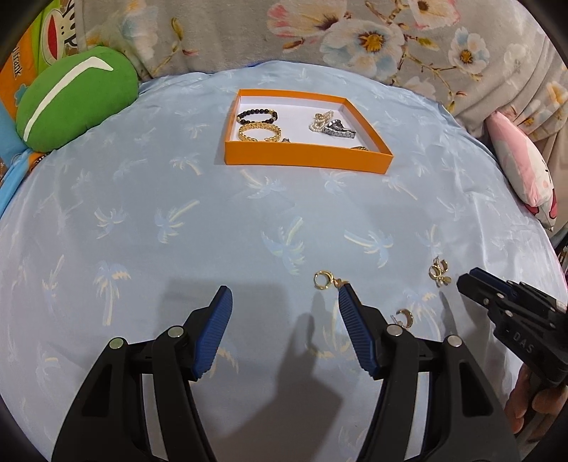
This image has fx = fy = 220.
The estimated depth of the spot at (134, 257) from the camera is 154 millimeters.
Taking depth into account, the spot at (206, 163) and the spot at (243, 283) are 158 millimeters apart.
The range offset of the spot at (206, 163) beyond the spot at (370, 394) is 129 millimeters.
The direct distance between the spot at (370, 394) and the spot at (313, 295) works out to 88 millimeters.
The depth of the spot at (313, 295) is 156 millimeters.
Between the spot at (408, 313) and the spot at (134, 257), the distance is 235 millimeters.
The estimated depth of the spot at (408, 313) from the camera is 150 millimeters.
